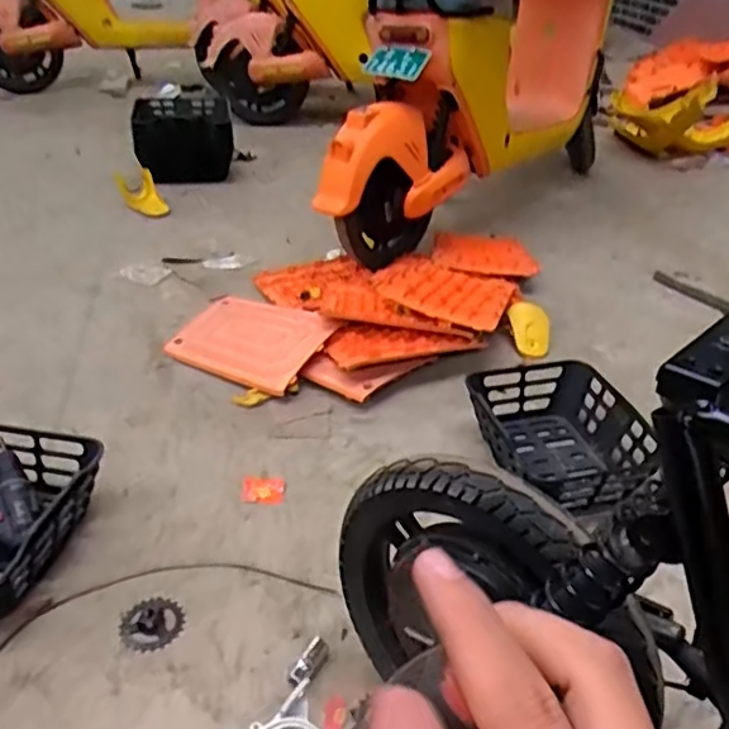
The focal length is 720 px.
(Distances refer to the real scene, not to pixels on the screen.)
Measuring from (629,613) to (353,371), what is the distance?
0.863m

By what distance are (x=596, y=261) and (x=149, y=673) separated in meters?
1.642

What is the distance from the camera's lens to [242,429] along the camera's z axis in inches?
54.54

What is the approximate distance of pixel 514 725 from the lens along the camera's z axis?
0.539 feet

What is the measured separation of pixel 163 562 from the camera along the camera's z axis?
3.703 ft

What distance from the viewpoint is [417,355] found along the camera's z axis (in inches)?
58.25

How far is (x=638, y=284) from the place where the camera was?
1.978 meters

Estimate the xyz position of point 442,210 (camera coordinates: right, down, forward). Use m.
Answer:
(0.225, -0.444, 2.089)

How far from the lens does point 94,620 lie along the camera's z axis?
101.1 cm

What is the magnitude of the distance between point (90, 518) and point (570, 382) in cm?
89.8

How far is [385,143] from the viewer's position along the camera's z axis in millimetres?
1741

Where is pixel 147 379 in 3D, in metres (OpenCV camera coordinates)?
(-0.416, 0.028, 1.393)

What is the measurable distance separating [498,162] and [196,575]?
60.37 inches

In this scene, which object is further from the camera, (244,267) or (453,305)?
(244,267)

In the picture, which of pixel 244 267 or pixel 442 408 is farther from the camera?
pixel 244 267

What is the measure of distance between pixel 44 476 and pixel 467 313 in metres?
0.869

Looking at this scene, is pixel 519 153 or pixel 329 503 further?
pixel 519 153

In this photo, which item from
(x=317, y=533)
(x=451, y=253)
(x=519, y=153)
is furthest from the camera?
(x=519, y=153)

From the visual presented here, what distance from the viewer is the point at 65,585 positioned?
3.454 feet

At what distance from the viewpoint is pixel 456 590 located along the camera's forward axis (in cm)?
18.6

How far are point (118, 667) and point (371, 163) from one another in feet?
3.980

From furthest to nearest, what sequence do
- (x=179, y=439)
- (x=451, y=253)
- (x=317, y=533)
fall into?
(x=451, y=253) > (x=179, y=439) > (x=317, y=533)

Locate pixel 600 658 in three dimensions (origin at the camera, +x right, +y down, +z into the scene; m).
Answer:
(0.061, 0.076, 0.183)
